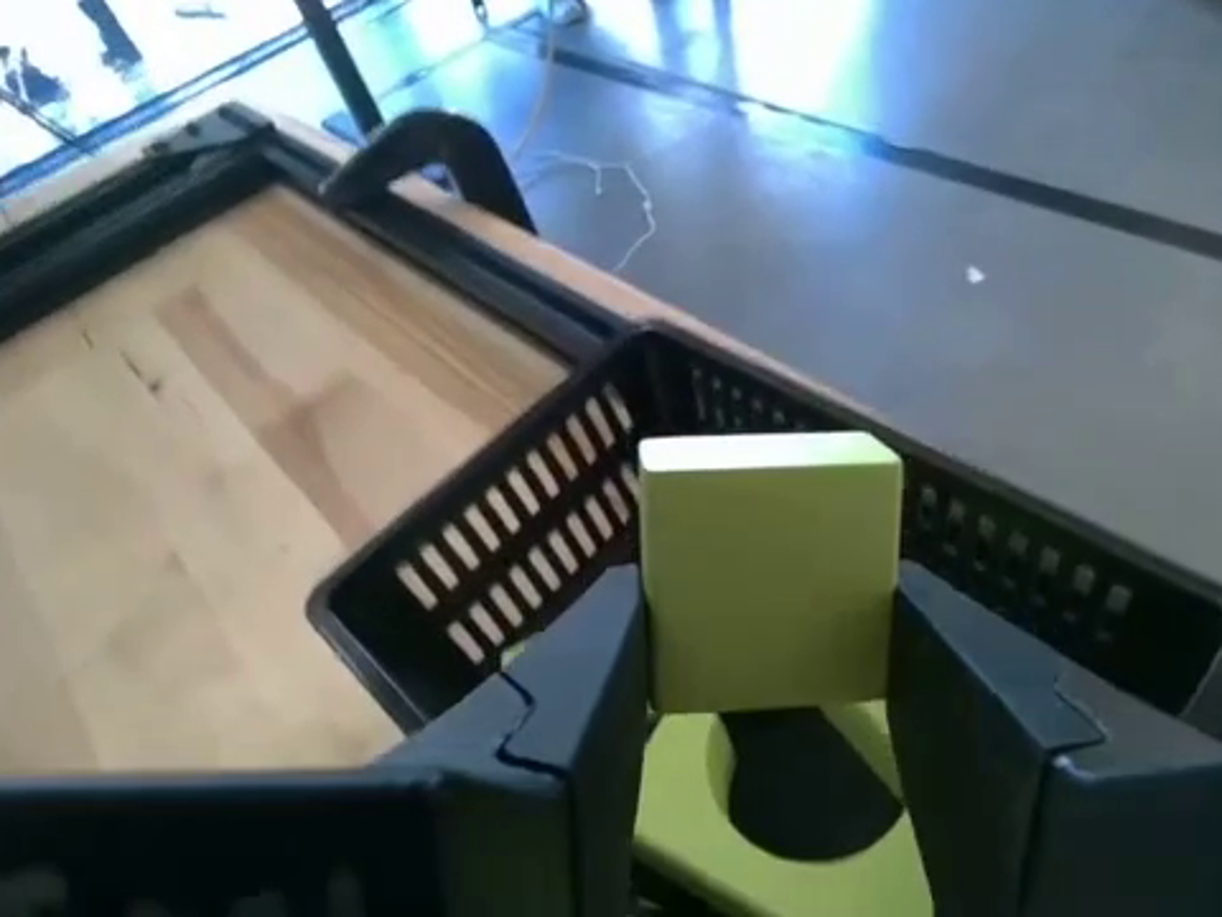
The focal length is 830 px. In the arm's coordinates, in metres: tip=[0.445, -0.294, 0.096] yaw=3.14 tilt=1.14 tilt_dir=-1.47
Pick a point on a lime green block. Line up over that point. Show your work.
Lime green block: at (770, 574)
Where the gripper would land: (766, 601)
Gap right in the image ≈ 0.002 m
Gap up in the image ≈ -0.004 m
Image right, in the arm's axes = (cos(yaw), sin(yaw)) = (cos(3.14), sin(3.14)) = (-1.000, 0.002)
Image up, in the arm's axes = (-sin(yaw), cos(yaw)) = (-0.002, -1.000)
Move = gap right · image right + gap up · image up = 0.002 · (-1.000, 0.002) + (-0.004) · (-0.002, -1.000) = (-0.002, 0.004) m
Goal = tip + move = (0.445, -0.294) + (-0.002, 0.004) = (0.443, -0.290) m
Length of the move = √((-0.002)² + 0.004²) = 0.004 m
Lined up to begin with (within 0.02 m)? 0.004 < 0.02, so yes
